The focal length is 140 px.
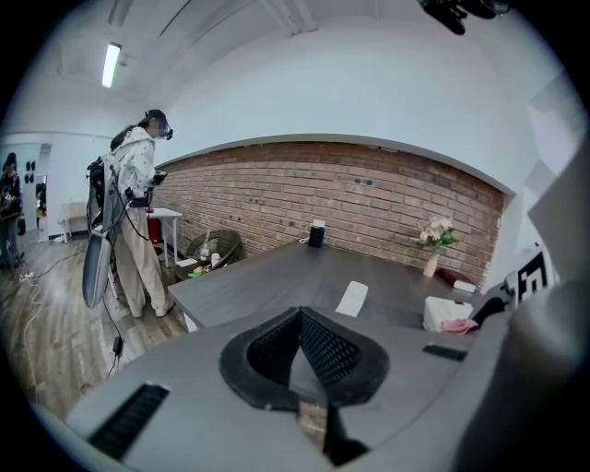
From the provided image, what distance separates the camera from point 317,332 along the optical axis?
8.1cm

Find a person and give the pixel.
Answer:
(134, 217)

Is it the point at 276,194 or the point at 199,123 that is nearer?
the point at 276,194

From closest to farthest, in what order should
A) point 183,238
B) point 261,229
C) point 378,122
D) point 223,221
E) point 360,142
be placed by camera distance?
point 378,122
point 360,142
point 261,229
point 223,221
point 183,238

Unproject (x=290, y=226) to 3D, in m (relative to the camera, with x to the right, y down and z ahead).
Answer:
(-0.051, -0.075, 0.991)

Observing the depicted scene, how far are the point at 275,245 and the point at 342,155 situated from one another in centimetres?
79.6

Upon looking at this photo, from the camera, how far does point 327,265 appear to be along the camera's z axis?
0.55 meters

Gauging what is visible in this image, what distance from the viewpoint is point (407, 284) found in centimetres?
46.4

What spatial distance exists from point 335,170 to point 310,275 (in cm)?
70.4

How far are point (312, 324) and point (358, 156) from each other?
3.137ft

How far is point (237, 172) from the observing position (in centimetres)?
112.4

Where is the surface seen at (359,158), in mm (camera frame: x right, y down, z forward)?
(383, -494, 760)

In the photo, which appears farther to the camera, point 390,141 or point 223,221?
point 223,221

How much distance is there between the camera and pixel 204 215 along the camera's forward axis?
135.9 centimetres

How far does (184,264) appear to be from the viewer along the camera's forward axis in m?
0.93

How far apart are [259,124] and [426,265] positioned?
4.666 feet

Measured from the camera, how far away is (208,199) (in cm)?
130.9

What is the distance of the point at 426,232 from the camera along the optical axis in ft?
1.76
